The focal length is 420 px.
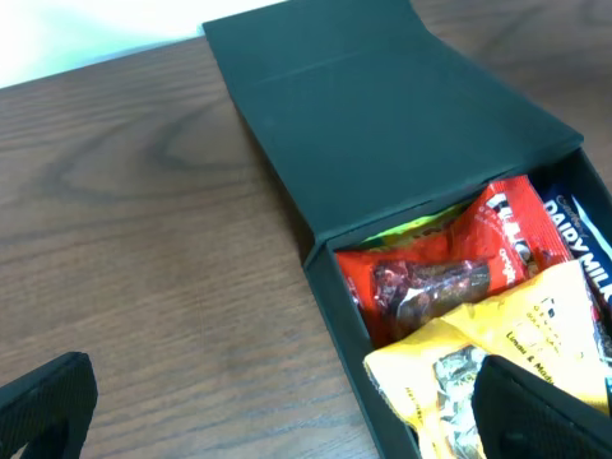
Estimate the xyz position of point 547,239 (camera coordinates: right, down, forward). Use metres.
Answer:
(0.162, 0.006, 0.287)

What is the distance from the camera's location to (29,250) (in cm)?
30.2

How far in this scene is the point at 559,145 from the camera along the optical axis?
291mm

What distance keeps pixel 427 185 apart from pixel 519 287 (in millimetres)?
88

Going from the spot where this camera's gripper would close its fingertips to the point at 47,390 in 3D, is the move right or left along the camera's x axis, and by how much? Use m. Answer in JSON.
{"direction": "left", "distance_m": 0.042}

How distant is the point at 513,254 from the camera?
279mm

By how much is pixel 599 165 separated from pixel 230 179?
333 mm

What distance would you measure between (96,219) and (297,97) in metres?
0.19

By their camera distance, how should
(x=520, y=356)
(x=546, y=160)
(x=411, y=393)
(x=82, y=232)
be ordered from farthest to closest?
(x=82, y=232)
(x=546, y=160)
(x=520, y=356)
(x=411, y=393)

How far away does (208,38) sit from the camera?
37.4 centimetres

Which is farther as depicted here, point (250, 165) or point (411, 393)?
point (250, 165)

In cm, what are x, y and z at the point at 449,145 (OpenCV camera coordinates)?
(9.9, -5.8, 29.4)

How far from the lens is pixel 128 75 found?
1.161 feet

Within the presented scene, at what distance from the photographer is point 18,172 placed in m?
0.32

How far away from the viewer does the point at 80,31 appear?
34.7cm

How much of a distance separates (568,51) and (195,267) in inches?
16.31

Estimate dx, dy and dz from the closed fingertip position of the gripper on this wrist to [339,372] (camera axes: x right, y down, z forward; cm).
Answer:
(3.1, 7.2, 21.3)

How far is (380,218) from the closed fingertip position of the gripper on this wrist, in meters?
0.18

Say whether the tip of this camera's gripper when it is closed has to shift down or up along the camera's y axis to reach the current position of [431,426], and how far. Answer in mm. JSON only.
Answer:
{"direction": "down", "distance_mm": 73}

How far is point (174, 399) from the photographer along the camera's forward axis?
0.944ft

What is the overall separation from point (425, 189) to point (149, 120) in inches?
9.13

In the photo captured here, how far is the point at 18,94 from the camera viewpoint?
1.101 ft

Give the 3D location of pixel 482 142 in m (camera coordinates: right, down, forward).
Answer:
(0.122, -0.061, 0.296)

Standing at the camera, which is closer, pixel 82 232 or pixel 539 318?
pixel 539 318

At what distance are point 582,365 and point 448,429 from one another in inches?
3.71

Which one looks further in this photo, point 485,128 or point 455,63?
point 455,63

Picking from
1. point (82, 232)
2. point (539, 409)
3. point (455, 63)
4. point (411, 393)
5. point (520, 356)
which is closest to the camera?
point (539, 409)
